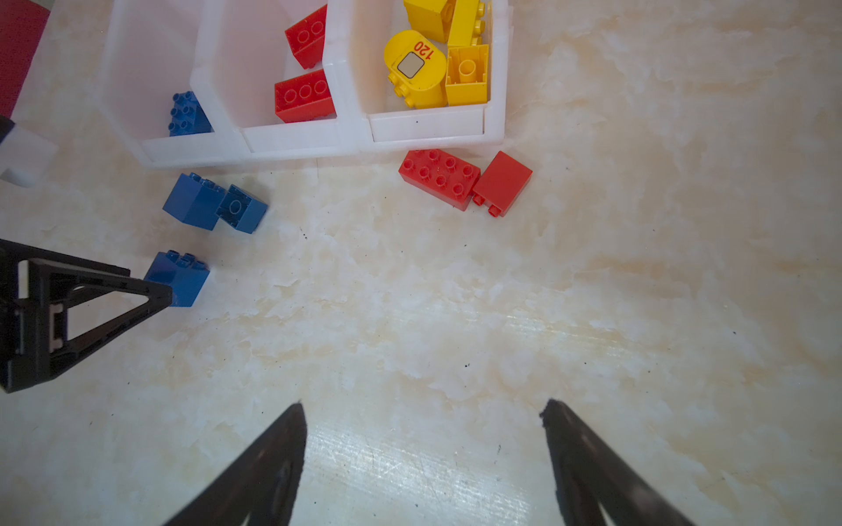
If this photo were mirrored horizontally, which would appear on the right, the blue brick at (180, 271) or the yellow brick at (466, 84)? the blue brick
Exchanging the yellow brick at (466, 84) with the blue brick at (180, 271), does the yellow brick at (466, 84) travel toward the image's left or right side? left
